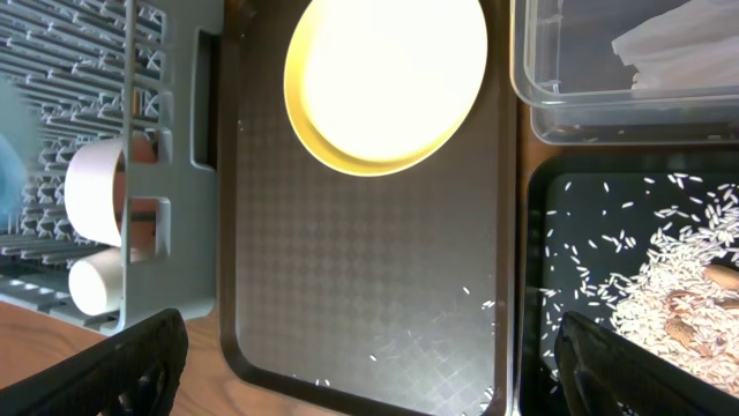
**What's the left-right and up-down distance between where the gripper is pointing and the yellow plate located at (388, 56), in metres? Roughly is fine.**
0.02 right; 0.05 up

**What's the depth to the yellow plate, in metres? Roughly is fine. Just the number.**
0.33

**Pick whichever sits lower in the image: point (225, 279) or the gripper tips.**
the gripper tips

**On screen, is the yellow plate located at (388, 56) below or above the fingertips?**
above

